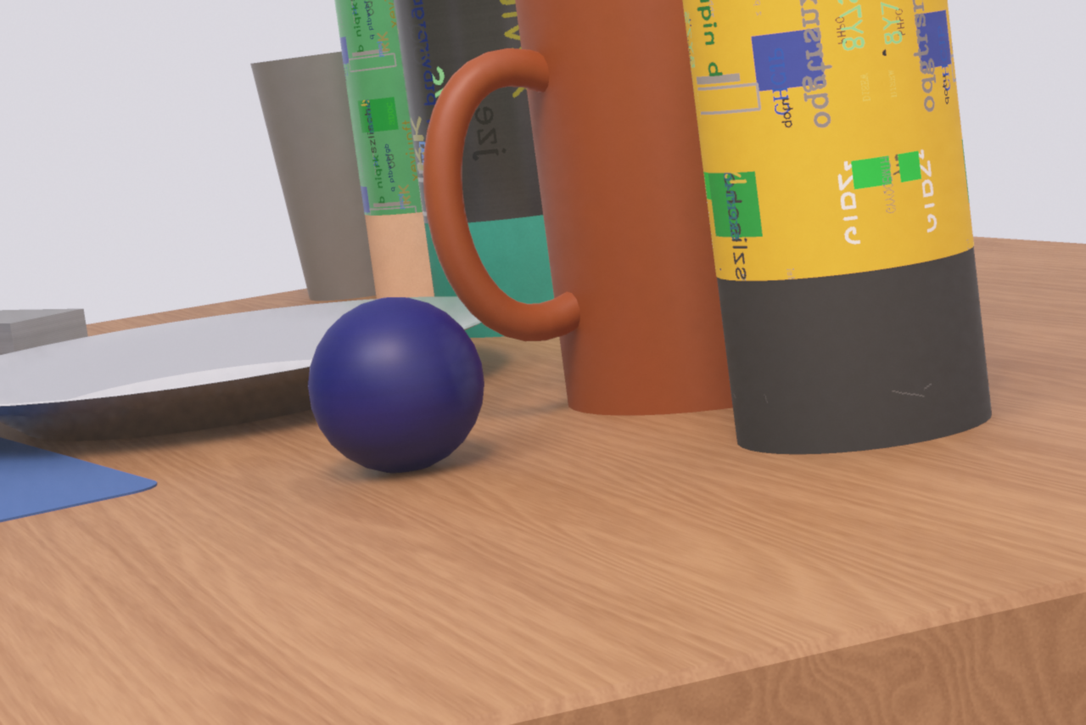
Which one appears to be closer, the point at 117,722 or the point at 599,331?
the point at 117,722

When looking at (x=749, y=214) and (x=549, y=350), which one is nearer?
(x=749, y=214)

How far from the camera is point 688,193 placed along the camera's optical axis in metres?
0.634

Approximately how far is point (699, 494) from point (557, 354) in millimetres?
261

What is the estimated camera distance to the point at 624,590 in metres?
0.453

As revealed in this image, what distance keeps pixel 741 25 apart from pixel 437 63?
310 mm

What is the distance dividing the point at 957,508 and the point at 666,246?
169 mm

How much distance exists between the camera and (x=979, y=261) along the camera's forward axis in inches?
35.14

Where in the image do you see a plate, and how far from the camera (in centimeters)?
(174, 367), 83.4 centimeters

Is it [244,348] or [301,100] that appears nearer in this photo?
[244,348]

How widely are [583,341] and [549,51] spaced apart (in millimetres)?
77

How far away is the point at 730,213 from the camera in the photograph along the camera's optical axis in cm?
56.6

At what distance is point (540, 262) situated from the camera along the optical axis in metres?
0.847

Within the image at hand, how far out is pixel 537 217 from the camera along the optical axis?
2.772 ft

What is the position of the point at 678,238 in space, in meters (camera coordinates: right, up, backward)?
(0.035, 0.032, -0.636)

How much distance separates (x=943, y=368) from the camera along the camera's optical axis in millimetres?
560

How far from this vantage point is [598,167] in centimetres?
64.1

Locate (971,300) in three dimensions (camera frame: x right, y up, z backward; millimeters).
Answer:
(98, 14, -569)
